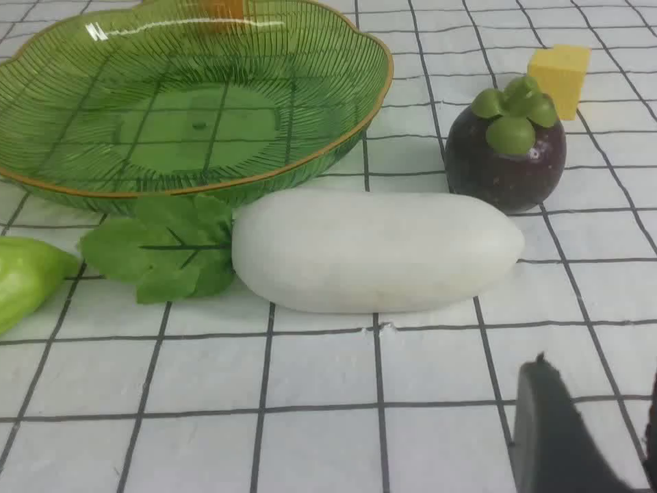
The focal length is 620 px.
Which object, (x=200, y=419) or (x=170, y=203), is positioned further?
(x=170, y=203)

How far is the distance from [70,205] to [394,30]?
0.312 m

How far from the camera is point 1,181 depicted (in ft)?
1.261

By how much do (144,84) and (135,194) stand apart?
0.604ft

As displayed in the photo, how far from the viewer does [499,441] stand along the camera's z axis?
0.767 feet

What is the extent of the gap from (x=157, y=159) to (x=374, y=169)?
13.4 centimetres

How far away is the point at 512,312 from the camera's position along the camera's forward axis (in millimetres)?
283

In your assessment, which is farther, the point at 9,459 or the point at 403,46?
the point at 403,46

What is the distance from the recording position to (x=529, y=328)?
27.6cm

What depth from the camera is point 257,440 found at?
0.791 feet

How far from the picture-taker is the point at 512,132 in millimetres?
302

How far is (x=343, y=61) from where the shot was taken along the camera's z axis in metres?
0.433

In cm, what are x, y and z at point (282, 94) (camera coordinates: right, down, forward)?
(-3.2, -10.7, 44.5)

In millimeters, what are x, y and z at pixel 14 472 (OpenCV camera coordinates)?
(-117, 84, 238)

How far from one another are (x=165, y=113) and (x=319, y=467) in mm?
286

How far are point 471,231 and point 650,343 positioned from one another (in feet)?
0.306

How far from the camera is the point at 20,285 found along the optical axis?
27.6 cm

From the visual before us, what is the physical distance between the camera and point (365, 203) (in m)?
0.278

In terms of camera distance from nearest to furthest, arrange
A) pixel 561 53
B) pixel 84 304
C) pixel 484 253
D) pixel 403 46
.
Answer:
pixel 484 253 < pixel 84 304 < pixel 561 53 < pixel 403 46

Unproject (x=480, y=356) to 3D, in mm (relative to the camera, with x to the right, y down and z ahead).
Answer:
(66, 48, 265)

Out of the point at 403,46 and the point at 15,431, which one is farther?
the point at 403,46

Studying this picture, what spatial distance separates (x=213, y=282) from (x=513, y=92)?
176 mm

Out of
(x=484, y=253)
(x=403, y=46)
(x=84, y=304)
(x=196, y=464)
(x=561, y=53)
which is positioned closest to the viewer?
(x=196, y=464)
